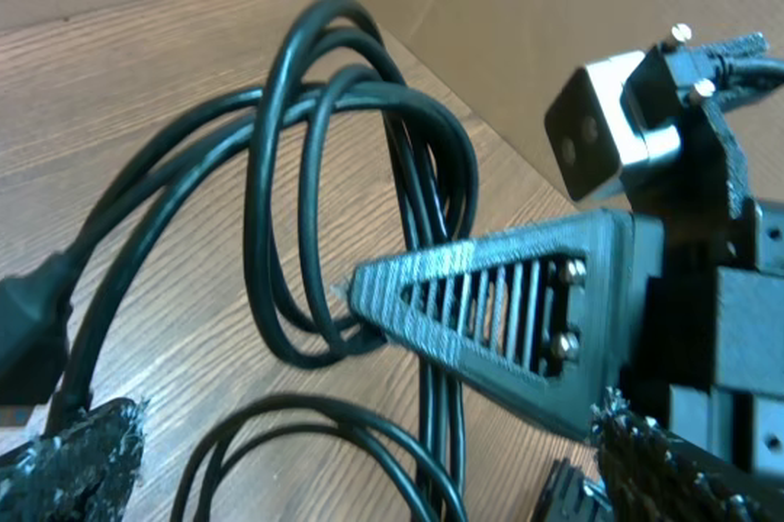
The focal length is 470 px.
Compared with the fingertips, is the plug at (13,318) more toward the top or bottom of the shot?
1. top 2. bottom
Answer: 1
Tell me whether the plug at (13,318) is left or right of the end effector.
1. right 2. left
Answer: 2
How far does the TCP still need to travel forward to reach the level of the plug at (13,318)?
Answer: 0.010 m
